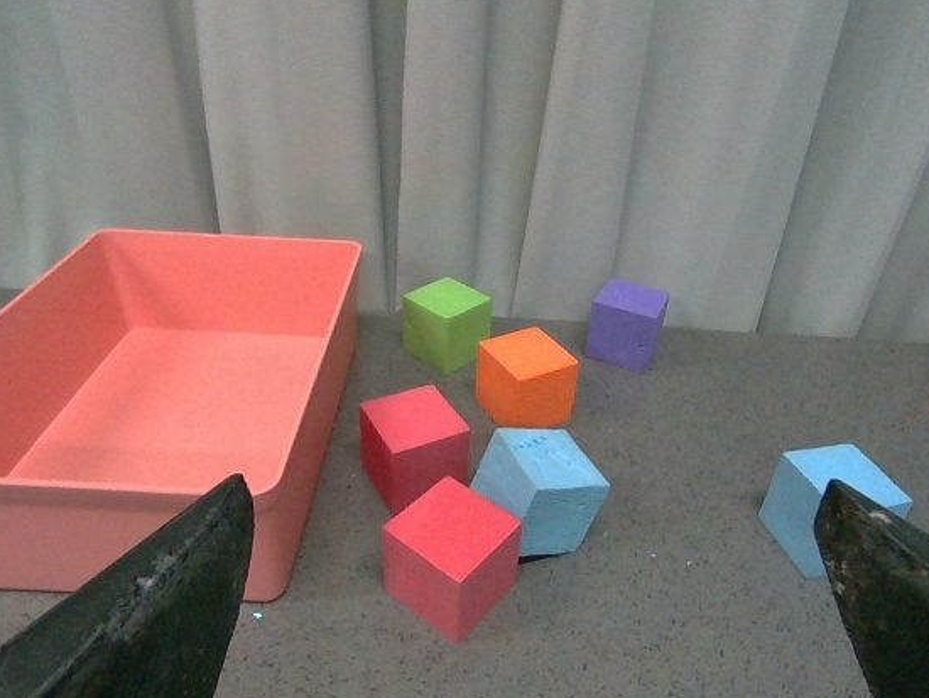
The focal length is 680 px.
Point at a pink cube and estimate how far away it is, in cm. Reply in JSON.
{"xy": [451, 550], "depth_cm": 37.8}
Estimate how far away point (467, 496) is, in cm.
41.3
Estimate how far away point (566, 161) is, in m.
0.618
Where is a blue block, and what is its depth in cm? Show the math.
Position in the image: (532, 470)
Edge pixels: (495, 435), (581, 539)
Apparent size = √((581 − 495)² + (539 − 435)²) = 135 px
Actual size ≈ 9.0 cm
Distance = focal length × actual size / apparent size = 680 × 9.0 / 135 = 45.3 cm
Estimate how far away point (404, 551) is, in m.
0.383
